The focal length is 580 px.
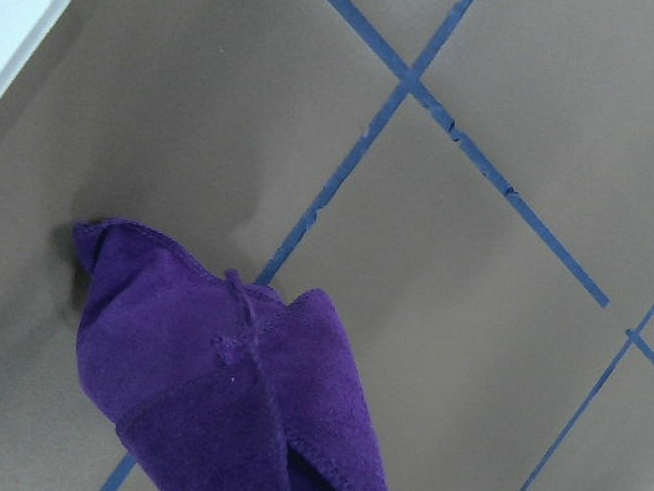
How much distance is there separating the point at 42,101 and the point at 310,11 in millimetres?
151

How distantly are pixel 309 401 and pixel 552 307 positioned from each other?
1.256 feet

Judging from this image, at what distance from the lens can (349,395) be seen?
21.4 centimetres

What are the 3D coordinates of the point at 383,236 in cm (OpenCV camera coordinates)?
(4.0, -0.7, 41.1)

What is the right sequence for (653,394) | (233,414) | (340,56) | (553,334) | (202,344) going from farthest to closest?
(653,394)
(553,334)
(340,56)
(202,344)
(233,414)

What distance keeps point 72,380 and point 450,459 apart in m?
0.340

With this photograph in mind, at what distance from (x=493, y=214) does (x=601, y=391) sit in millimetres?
288

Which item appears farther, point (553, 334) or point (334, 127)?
point (553, 334)

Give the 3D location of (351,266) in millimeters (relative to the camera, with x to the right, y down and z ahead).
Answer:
(18, 14, 407)

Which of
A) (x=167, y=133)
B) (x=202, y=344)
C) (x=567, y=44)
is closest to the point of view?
(x=202, y=344)

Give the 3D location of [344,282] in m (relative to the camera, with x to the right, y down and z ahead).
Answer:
(0.012, 0.026, 0.408)

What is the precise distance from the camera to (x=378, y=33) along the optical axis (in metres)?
0.361

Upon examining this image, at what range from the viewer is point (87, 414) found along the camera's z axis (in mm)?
353

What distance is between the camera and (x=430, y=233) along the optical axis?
43.0cm

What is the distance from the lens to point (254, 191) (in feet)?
1.171

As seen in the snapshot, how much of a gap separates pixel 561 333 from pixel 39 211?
1.477 ft

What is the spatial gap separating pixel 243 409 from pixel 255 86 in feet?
0.658

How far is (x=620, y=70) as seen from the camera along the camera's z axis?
1.531ft

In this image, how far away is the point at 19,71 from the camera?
284 millimetres

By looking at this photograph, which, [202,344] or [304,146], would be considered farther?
[304,146]

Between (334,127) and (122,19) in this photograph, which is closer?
(122,19)

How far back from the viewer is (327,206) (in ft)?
1.256

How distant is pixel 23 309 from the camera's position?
31.8cm
